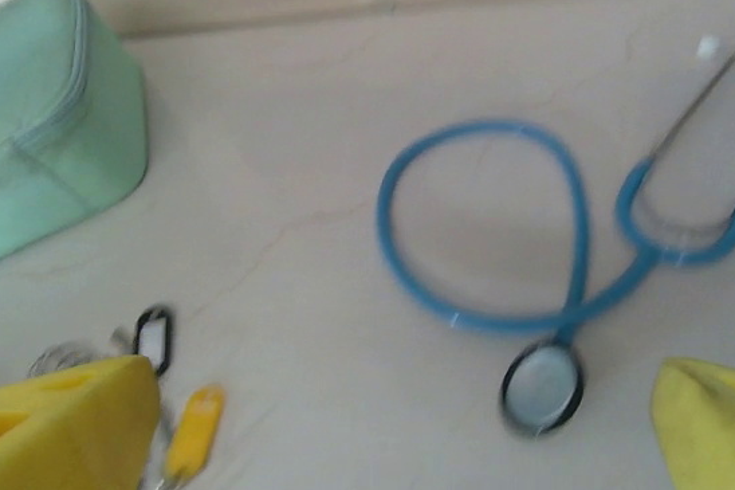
> Suppose the yellow tag seen at column 188, row 454 gets flicked horizontally so it leaves the picture as soon as possible. Does it go right or left?
left
> Is the mint green case seen at column 59, row 141's pixel x-coordinate less than half the image width?
yes
